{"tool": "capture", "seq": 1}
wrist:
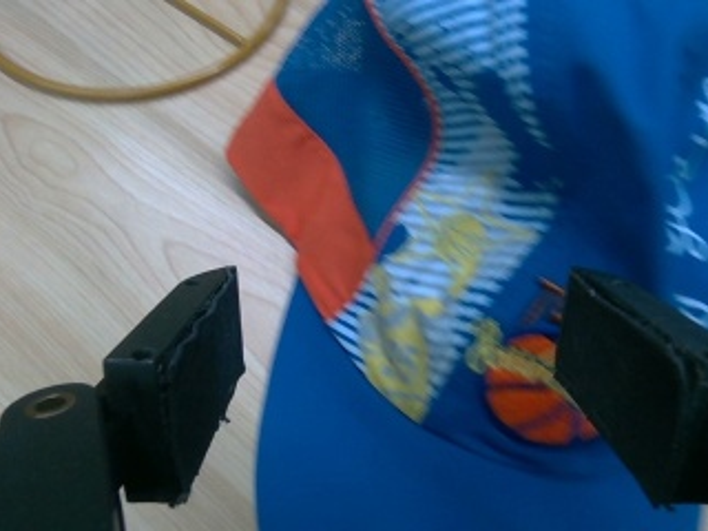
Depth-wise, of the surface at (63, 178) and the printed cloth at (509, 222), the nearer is the printed cloth at (509, 222).
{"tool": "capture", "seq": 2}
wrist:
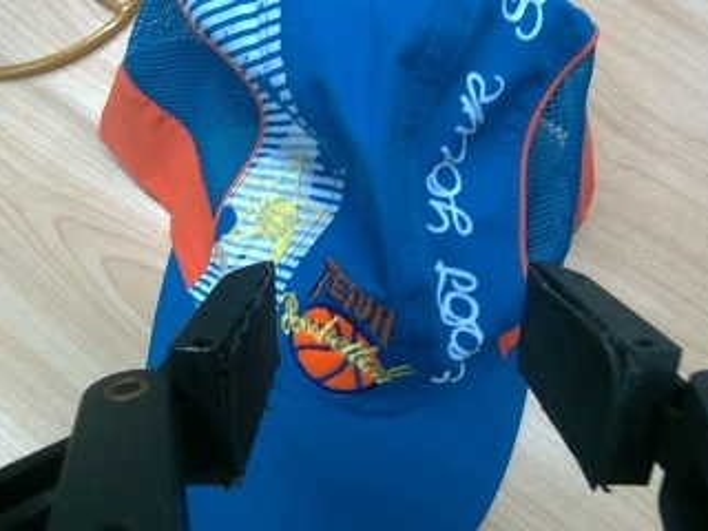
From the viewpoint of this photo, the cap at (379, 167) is 11.4 cm away.
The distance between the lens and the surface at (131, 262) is 20.8 cm.
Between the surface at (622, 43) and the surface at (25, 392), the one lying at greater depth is the surface at (622, 43).
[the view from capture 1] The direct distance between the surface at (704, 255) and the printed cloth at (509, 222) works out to 4.9 cm.
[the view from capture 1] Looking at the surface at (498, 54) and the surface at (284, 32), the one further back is the surface at (284, 32).
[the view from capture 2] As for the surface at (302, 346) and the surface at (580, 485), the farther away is the surface at (580, 485).
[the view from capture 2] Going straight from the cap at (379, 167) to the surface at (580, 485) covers 16.3 cm.
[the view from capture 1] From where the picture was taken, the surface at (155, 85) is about 21.6 cm away.
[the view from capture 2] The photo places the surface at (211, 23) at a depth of 13.7 cm.
